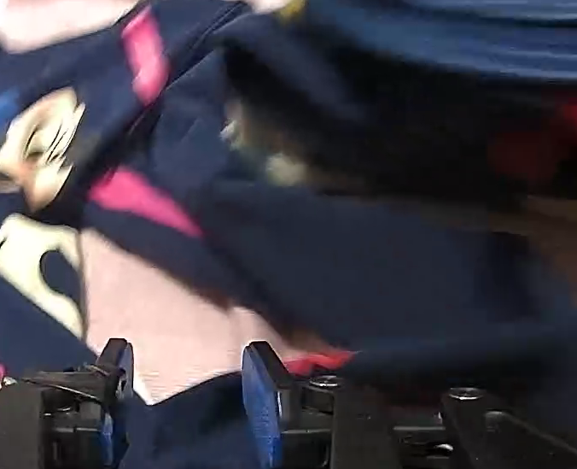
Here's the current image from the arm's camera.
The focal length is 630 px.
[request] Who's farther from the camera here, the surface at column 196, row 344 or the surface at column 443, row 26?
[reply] the surface at column 196, row 344
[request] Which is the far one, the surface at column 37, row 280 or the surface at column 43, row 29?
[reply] the surface at column 43, row 29
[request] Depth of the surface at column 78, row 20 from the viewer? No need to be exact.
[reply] approximately 508 mm
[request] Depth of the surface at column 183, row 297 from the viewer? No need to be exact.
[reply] approximately 258 mm
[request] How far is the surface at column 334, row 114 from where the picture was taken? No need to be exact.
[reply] approximately 191 mm
